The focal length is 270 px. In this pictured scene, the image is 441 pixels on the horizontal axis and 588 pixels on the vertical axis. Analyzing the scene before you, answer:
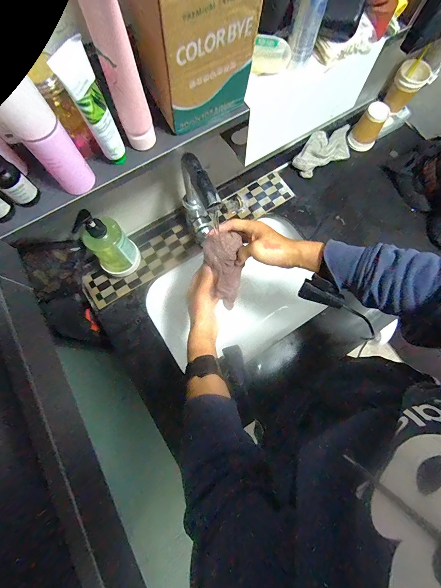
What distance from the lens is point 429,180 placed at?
67.6 cm

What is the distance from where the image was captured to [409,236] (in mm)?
695

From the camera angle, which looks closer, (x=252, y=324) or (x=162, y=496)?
(x=162, y=496)

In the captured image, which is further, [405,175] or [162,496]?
[405,175]

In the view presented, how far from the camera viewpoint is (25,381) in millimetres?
237

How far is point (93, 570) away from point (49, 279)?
17.42 inches

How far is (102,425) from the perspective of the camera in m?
0.543

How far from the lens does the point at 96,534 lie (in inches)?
8.70

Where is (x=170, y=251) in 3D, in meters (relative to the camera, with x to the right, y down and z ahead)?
(-0.127, -0.107, 0.683)

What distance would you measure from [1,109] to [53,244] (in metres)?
0.314

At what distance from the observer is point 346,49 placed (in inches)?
14.18

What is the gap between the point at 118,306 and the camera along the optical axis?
64.6 cm

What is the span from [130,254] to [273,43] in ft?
1.343

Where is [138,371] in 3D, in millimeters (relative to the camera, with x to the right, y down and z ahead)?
(-187, 176, 611)

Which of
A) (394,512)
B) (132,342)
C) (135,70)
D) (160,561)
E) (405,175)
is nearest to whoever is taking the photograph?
(394,512)

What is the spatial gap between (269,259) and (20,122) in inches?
13.83

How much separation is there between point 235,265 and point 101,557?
0.420 meters

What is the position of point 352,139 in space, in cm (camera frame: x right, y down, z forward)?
(37.7, -43.9, 76.4)

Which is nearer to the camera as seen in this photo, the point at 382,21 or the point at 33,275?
the point at 382,21

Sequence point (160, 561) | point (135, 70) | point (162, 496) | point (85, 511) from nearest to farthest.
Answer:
point (85, 511) < point (135, 70) < point (160, 561) < point (162, 496)

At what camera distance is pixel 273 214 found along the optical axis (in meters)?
0.728

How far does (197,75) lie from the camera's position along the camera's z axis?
0.908 ft

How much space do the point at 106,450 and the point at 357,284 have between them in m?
0.546
